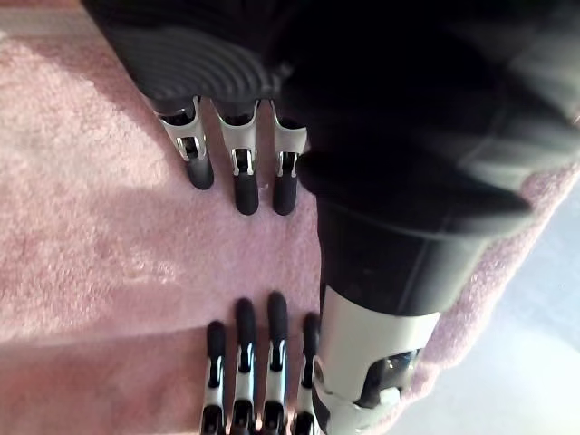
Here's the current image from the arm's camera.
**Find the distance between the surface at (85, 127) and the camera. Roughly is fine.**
5 in or so.

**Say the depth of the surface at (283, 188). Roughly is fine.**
About 6 in from the camera.

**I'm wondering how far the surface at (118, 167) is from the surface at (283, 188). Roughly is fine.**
Best guess: 4 in.

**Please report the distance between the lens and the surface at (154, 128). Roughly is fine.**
It's roughly 6 in from the lens.

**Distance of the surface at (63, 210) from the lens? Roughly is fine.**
I'd say 6 in.

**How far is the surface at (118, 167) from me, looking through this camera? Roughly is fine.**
That's 6 in.

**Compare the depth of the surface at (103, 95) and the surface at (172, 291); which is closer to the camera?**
The surface at (103, 95) is closest.

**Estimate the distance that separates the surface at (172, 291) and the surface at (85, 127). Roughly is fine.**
I get 4 in.

